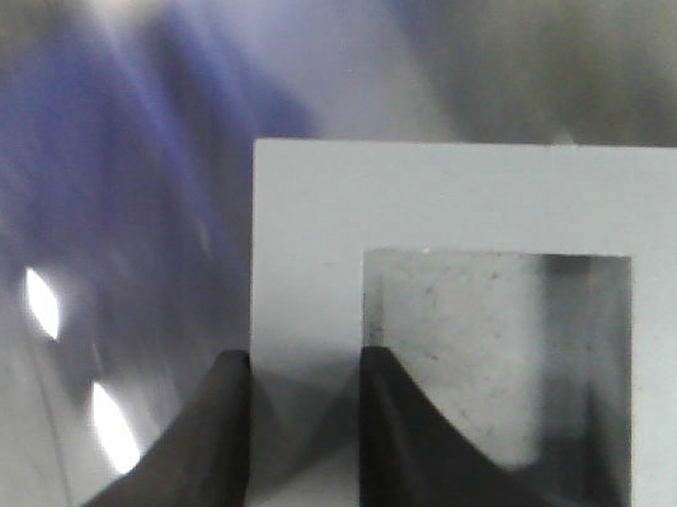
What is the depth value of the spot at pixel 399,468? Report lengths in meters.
It's 0.089 m away.
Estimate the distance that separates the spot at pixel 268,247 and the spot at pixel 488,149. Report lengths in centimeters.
Close to 4.5 cm.
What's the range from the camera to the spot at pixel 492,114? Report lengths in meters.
The spot at pixel 492,114 sits about 0.298 m away.
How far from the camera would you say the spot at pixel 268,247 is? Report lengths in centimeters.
11.8 cm or so.
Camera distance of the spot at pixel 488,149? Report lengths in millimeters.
The camera is 119 mm from the spot at pixel 488,149.
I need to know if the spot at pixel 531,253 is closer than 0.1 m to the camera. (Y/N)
N
